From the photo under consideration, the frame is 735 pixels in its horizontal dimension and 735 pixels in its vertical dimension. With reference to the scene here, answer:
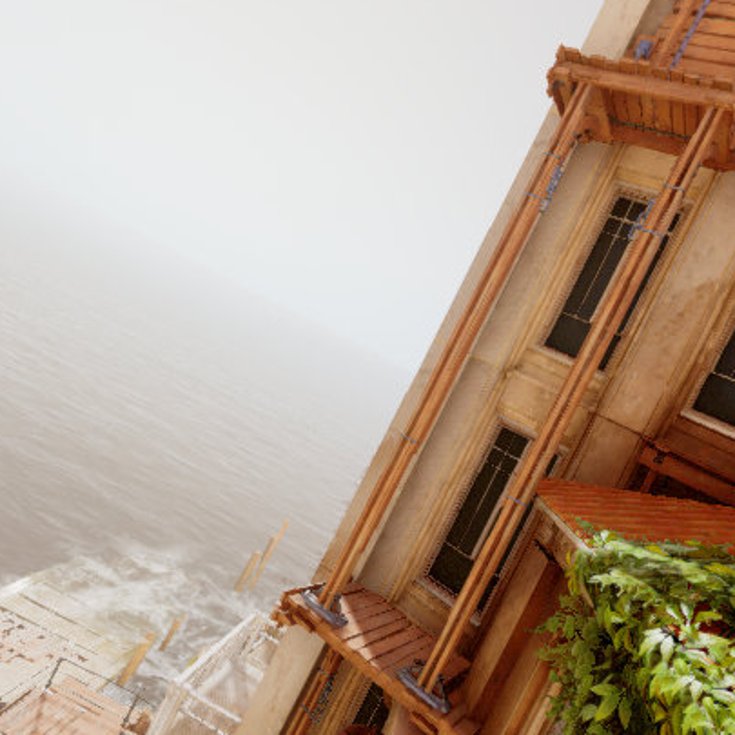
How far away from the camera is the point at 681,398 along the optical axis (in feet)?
23.1

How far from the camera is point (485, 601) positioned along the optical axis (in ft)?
26.6

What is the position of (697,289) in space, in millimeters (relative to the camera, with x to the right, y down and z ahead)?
(4334, -1015, 7109)

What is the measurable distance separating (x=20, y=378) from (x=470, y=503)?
214ft

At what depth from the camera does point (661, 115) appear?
7.00 meters

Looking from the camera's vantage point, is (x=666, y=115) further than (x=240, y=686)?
No

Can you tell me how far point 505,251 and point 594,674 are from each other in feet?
15.2

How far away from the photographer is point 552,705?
551 cm

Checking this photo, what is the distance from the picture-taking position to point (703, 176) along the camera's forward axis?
7518 mm

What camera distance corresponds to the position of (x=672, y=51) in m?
7.88

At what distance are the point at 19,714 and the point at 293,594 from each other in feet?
39.5

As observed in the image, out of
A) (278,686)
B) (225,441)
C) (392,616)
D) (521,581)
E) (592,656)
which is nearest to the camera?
(592,656)

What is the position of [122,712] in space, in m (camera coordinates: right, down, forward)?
(-6.42, 9.29, 16.35)

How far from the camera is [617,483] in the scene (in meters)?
7.11

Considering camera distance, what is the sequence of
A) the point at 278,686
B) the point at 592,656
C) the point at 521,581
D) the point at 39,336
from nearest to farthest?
the point at 592,656
the point at 521,581
the point at 278,686
the point at 39,336

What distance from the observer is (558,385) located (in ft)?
26.2

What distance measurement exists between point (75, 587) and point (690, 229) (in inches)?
1335

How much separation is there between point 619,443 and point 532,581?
2.20 m

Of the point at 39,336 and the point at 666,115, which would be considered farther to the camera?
the point at 39,336

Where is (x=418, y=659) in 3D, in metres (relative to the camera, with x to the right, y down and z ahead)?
(0.67, 3.60, 7.03)

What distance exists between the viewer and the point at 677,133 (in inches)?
282

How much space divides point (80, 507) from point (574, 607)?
142 ft

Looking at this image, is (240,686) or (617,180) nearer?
(617,180)
